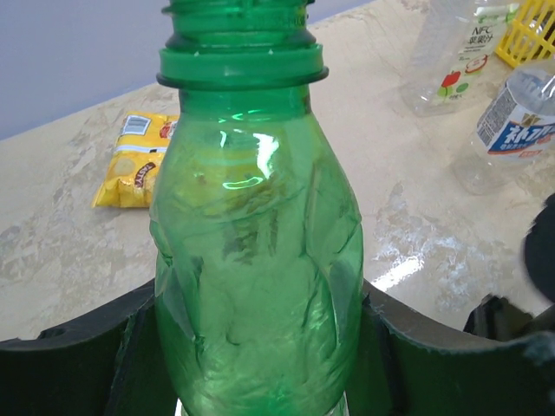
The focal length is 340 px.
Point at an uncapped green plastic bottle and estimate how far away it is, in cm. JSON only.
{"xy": [260, 225], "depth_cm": 7.4}
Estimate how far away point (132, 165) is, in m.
0.418
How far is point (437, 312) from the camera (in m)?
0.368
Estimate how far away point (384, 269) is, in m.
0.393
